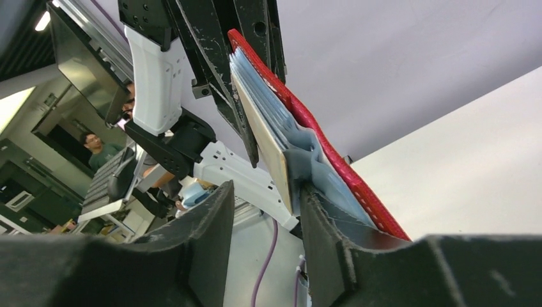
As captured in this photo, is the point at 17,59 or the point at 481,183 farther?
the point at 17,59

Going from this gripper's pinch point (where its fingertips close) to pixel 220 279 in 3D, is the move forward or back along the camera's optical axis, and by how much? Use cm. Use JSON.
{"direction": "back", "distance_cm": 5.0}

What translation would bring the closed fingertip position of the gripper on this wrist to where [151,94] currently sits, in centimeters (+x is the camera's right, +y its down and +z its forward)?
(-15.9, -9.9, 22.6)

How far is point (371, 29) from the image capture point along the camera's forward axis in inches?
23.09

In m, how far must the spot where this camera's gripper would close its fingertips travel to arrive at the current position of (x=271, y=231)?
0.62

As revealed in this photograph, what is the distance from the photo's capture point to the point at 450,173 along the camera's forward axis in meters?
0.50

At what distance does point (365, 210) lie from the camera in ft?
0.34

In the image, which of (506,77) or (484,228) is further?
(506,77)

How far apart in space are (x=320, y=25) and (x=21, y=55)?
4.18m

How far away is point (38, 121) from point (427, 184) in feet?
18.32

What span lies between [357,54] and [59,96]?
521.7 cm

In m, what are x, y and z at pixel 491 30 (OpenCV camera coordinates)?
(0.452, -0.253, 0.558)

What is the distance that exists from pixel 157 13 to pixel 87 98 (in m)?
0.63

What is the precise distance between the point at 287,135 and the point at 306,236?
4.3 cm

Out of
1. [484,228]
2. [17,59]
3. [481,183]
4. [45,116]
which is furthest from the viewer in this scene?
[45,116]

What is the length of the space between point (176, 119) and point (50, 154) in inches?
208.74

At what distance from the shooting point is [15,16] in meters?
2.76

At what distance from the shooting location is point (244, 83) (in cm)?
12.9

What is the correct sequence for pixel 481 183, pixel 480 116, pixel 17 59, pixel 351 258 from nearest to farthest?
pixel 351 258
pixel 481 183
pixel 480 116
pixel 17 59

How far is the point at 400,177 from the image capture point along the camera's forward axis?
0.58 m

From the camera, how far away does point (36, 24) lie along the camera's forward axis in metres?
3.08

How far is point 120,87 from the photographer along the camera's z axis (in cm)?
57.2

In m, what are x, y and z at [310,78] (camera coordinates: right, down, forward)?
(0.099, -0.181, 0.662)

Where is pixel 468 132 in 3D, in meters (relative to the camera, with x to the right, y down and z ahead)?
(0.396, -0.045, 0.545)

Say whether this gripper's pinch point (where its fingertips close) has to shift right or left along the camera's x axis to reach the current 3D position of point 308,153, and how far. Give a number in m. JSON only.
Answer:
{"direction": "right", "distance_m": 0.018}

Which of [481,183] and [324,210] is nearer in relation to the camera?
[324,210]

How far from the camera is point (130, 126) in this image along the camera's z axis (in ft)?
1.39
